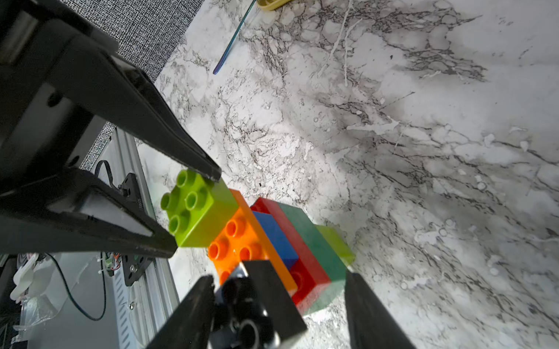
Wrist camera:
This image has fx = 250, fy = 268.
Camera distance of the black brick located at (257, 319), in meters?
0.092m

between the spot at pixel (42, 233) and the spot at pixel (551, 317) which is further from camera
The spot at pixel (551, 317)

i need the depth for the spot at pixel (529, 165)
In meters, please.
0.167m

What's the 3D distance the spot at pixel (164, 300) to the spot at pixel (529, 165), in meters?
0.414m

How far away does the spot at pixel (164, 300) sit from the point where this was shot, in meters?
0.357m

For this image, is the camera closer to the spot at pixel (376, 243) or not, when compared with the spot at pixel (320, 96)?
Yes

